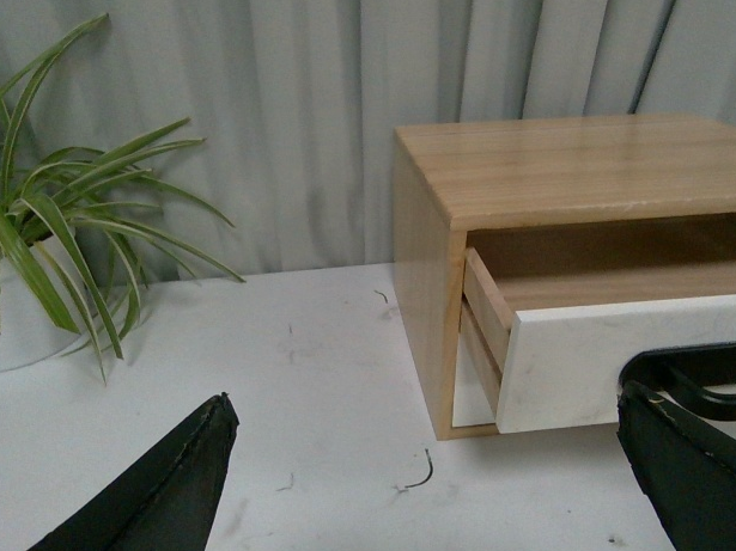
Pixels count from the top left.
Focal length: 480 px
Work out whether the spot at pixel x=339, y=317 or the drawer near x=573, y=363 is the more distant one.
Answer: The spot at pixel x=339, y=317.
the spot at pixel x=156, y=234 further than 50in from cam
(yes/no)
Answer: No.
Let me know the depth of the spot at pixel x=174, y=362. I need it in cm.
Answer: 50.3cm.
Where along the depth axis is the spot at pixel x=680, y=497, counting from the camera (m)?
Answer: 0.082m.
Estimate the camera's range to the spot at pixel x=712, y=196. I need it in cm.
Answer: 31.6cm.
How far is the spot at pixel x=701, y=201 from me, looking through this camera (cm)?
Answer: 31.5cm.
